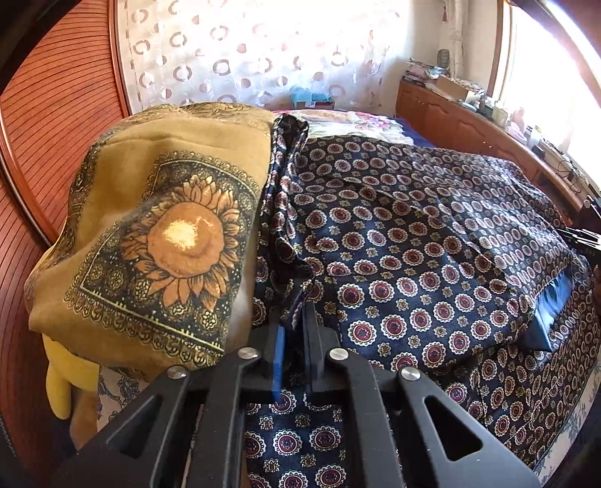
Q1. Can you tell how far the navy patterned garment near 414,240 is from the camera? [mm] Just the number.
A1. 164

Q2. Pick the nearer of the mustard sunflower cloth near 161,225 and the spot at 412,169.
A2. mustard sunflower cloth near 161,225

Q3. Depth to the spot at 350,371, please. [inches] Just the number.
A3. 2.7

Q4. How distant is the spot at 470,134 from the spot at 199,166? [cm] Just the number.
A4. 169.1

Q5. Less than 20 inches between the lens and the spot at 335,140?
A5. Yes

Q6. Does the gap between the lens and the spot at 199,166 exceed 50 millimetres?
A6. Yes

